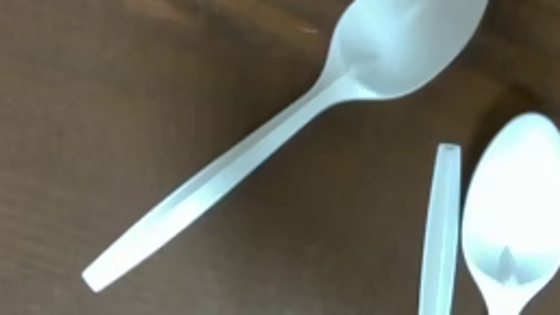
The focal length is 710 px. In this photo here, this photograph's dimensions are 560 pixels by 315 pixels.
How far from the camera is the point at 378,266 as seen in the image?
23.8 cm

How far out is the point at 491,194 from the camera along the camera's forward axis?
0.23 m

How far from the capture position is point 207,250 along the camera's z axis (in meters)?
0.24

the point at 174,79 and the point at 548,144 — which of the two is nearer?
the point at 548,144

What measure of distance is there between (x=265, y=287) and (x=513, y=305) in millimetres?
85

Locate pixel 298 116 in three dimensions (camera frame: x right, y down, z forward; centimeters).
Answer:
(0.7, -1.4, 24.5)

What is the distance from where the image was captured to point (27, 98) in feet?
0.83

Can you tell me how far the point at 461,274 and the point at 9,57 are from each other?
0.17 meters

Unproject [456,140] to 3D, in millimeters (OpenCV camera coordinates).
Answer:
(62, -6, 244)

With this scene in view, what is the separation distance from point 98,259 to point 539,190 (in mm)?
149

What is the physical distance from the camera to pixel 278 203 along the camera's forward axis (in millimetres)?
243

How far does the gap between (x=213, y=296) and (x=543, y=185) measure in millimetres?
117

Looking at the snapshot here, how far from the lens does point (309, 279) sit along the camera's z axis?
238mm

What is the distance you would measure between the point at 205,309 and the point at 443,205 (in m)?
0.09

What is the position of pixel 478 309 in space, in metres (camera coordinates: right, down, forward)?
(0.068, 0.052, 0.233)

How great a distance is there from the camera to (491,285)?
0.23 meters

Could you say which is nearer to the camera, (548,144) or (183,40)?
(548,144)

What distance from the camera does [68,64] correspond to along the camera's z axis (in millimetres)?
254

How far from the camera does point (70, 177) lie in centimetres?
24.8

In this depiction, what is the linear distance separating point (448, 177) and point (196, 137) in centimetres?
8.8
